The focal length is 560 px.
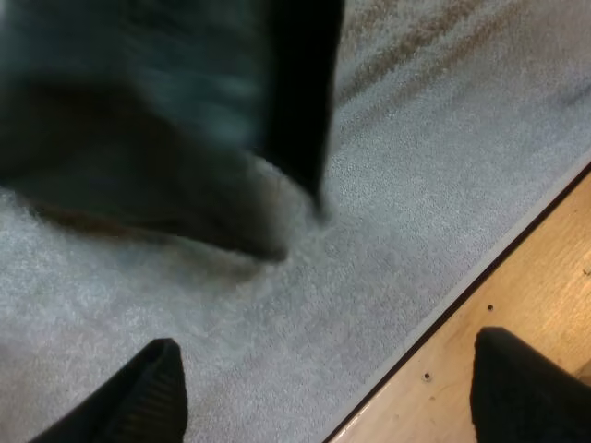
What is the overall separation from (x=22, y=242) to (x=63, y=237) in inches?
0.91

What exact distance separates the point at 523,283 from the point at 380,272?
105mm

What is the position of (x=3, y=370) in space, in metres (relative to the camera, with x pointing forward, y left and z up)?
(0.325, 0.175, -0.080)

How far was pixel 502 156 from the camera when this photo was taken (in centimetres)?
43.0

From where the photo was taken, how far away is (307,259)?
0.38 meters

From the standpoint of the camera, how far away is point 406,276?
38.6 cm

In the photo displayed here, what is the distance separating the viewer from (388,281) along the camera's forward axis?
0.38 metres

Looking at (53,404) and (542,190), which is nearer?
(53,404)

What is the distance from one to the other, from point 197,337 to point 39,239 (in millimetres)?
114

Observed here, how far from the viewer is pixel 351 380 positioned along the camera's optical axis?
0.36 metres

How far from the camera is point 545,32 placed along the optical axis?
1.558 feet

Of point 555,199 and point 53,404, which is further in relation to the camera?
point 555,199

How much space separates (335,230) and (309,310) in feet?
0.19

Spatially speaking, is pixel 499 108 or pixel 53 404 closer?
pixel 53 404

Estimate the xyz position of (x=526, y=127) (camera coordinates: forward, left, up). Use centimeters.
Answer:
(44.2, -17.0, 8.1)

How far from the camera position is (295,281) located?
1.211 feet

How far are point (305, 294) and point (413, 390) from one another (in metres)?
0.09

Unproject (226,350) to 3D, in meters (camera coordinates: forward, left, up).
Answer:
(0.349, 0.051, -0.073)

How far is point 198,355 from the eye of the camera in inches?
13.58

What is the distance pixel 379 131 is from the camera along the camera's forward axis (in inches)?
16.34

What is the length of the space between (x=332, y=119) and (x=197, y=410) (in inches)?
8.59
